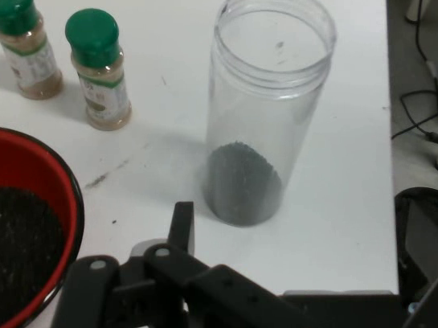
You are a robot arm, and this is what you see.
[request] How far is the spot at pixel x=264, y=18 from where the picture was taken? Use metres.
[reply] ~0.249 m
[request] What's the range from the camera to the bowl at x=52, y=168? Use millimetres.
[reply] ~332 mm
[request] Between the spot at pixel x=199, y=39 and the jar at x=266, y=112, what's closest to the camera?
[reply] the jar at x=266, y=112
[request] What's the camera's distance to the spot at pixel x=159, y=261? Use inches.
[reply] ~5.3 in
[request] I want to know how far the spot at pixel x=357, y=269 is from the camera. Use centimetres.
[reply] ~36.8 cm
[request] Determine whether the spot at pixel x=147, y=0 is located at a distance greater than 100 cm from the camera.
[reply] no
